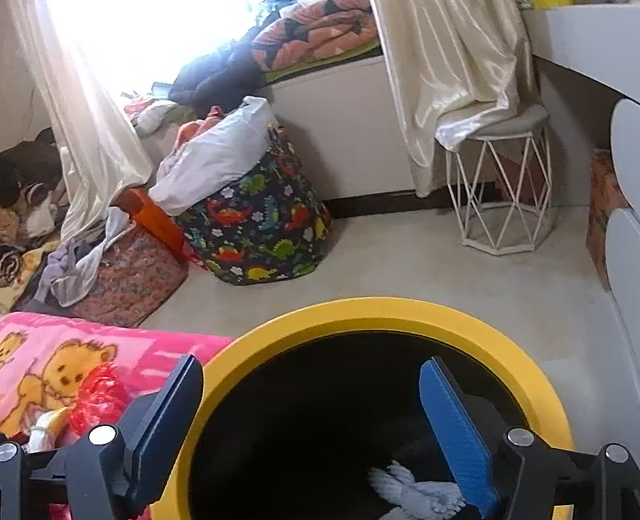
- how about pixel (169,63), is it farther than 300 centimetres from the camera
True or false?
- False.
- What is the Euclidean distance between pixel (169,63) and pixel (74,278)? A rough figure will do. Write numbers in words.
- One hundred forty-nine centimetres.
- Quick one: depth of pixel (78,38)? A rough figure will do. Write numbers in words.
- One hundred twenty-seven centimetres.
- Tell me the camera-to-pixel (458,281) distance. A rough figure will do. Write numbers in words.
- One hundred six centimetres.
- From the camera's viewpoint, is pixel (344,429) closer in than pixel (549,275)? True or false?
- True.
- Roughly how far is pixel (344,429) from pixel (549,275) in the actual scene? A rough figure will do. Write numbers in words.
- Ninety centimetres.
